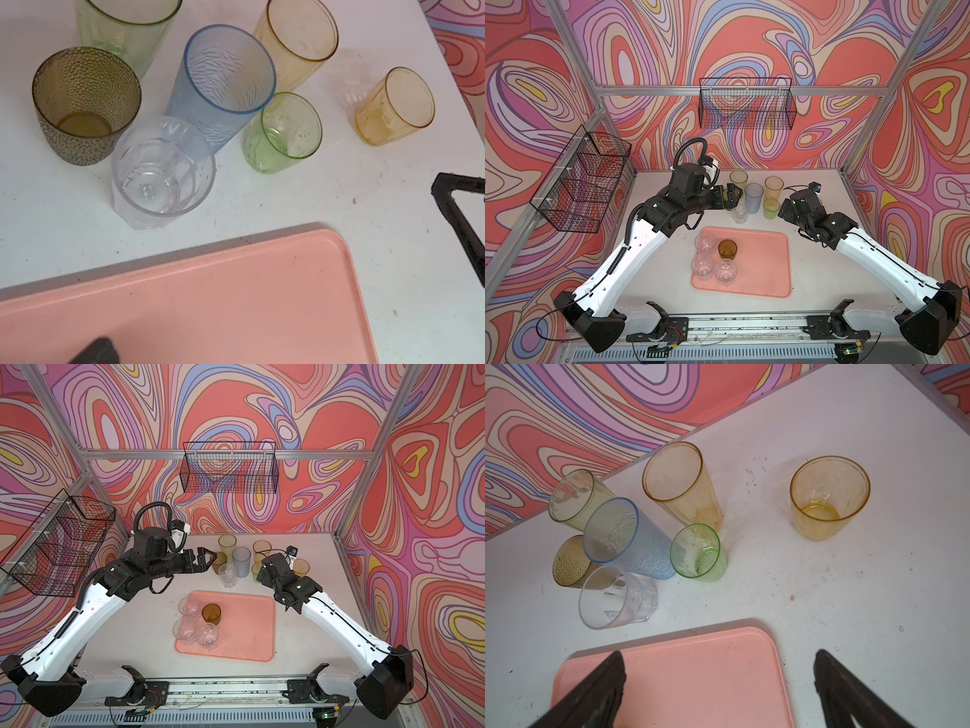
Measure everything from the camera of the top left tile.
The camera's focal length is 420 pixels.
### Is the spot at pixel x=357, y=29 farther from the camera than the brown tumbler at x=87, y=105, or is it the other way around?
the spot at pixel x=357, y=29

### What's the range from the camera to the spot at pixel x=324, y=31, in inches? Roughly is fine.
~17 in

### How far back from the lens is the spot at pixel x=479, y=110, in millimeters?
~725 mm

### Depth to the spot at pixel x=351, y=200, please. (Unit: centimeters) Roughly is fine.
~54 cm

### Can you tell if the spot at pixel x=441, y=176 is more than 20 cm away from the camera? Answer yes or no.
yes

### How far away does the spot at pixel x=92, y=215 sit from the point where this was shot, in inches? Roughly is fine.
~17 in

